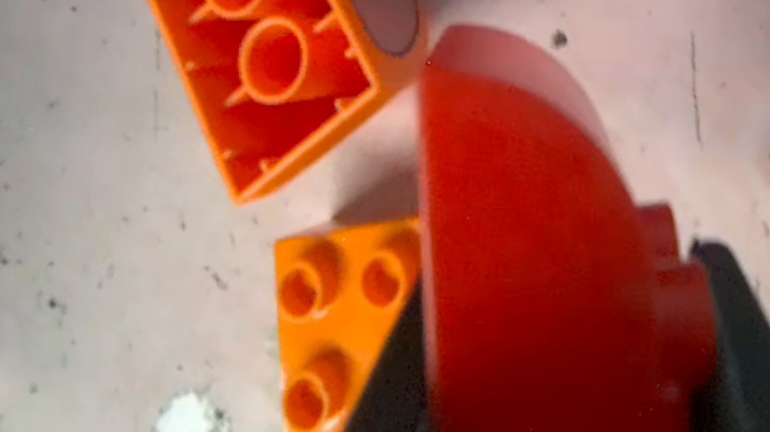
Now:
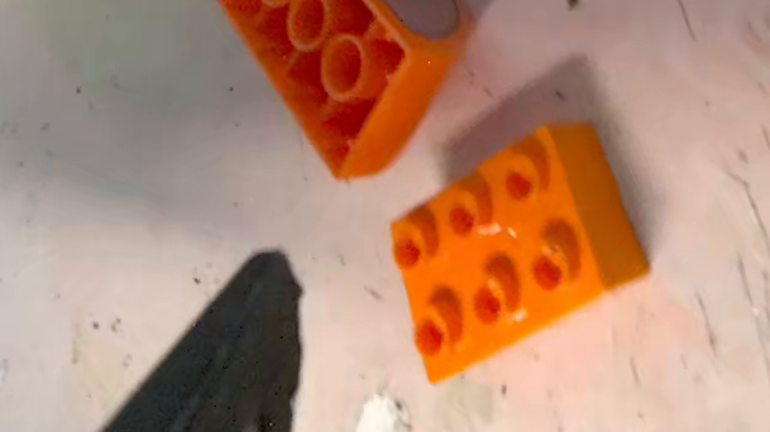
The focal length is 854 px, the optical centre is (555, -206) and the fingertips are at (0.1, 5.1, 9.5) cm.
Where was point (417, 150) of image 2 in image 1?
[327, 163]
